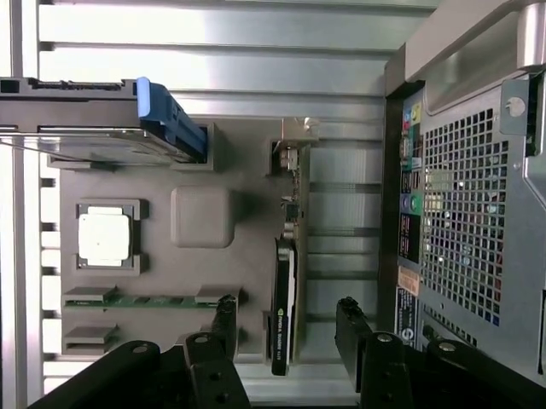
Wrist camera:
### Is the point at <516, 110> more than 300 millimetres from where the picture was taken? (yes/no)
No

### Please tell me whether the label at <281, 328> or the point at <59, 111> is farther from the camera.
The label at <281, 328>

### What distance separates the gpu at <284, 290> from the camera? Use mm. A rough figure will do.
About 222 millimetres

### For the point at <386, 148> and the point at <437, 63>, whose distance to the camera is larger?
The point at <386, 148>

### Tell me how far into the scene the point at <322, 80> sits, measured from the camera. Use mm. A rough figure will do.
About 296 millimetres

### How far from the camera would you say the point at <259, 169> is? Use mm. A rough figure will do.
About 293 millimetres

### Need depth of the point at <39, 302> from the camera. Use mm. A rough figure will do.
About 301 millimetres

